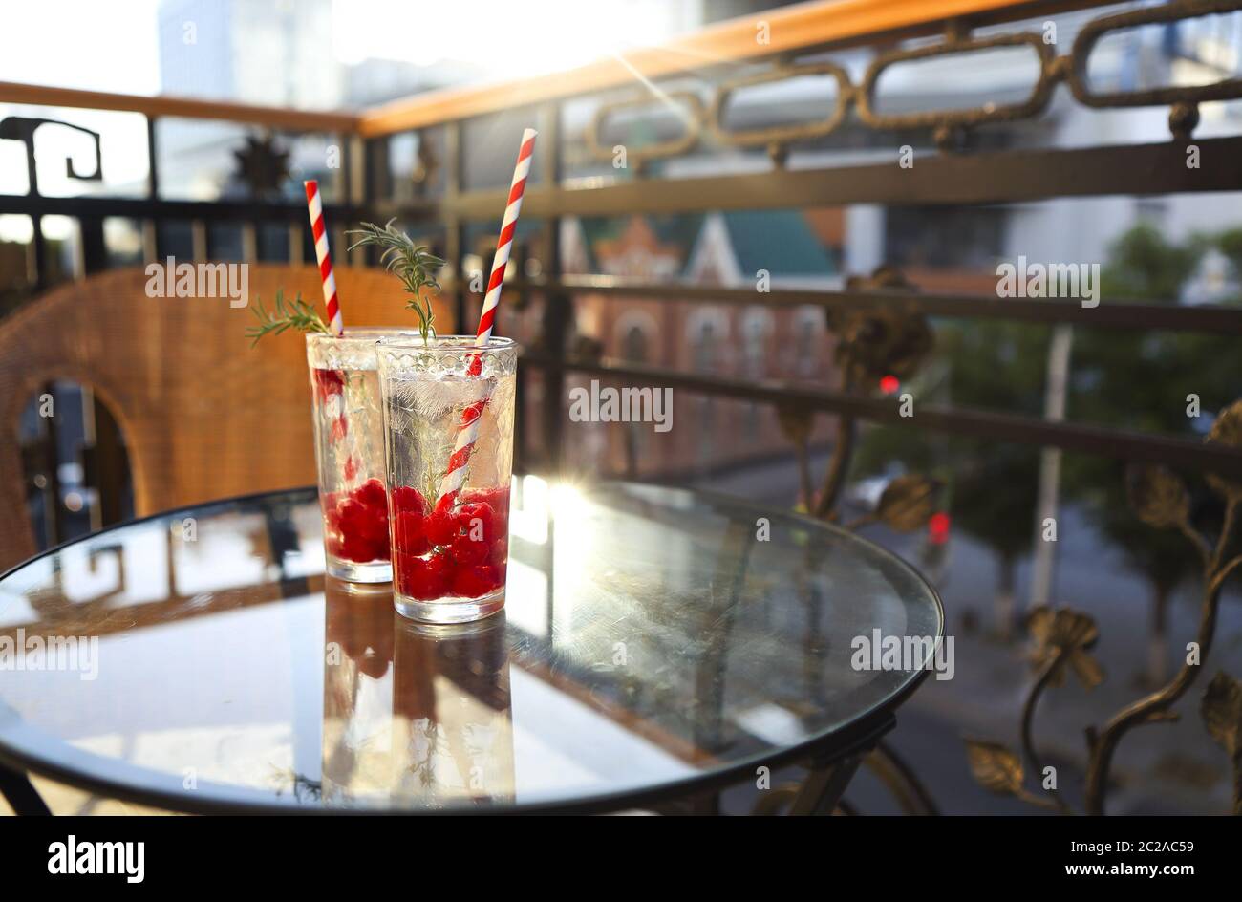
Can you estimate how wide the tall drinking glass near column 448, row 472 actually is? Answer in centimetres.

roughly 6.0 centimetres

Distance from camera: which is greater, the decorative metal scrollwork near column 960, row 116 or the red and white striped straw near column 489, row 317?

the decorative metal scrollwork

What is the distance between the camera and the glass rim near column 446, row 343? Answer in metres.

roughly 0.680 metres

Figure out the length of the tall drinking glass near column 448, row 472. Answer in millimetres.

roughly 139 millimetres

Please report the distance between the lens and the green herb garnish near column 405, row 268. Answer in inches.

roughly 28.1 inches

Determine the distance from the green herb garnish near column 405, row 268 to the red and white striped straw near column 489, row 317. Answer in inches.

roughly 2.0 inches

